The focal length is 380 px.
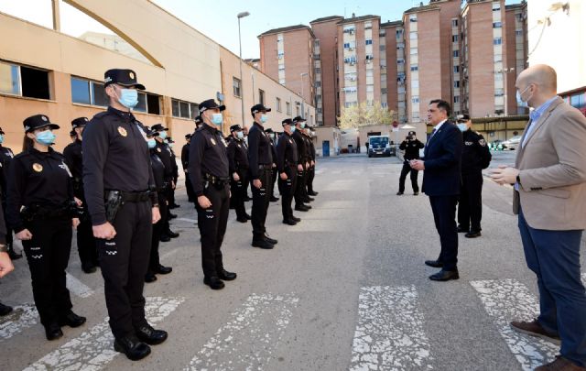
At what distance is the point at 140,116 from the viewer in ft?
61.1

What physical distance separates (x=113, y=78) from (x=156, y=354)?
2.36 metres

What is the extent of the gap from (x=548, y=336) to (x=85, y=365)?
3746mm

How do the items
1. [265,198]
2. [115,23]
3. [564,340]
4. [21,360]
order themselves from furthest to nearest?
[115,23], [265,198], [21,360], [564,340]

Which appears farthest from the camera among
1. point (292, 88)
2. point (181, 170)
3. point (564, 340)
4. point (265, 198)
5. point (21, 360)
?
point (292, 88)

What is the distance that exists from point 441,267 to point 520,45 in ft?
281

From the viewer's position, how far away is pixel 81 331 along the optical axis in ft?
12.0

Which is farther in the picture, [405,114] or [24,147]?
[405,114]

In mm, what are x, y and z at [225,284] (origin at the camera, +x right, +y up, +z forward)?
(-847, -1244, 4770)

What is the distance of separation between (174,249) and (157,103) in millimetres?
16115

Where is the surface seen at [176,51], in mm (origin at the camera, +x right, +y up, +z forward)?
(-6934, 7940, 22516)

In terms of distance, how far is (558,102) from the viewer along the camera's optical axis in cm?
272

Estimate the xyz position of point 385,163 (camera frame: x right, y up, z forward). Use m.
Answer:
(7.40, 1.75, 30.20)

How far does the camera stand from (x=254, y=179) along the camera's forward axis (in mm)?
6609

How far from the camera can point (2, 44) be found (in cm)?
1213

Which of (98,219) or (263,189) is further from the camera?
(263,189)

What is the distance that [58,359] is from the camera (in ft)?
10.2

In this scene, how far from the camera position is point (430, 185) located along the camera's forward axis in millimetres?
4781

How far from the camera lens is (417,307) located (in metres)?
3.81

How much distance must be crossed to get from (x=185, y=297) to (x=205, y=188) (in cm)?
130

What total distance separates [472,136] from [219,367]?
5.96 metres

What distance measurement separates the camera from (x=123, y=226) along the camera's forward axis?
313 cm

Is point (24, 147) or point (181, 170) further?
point (181, 170)
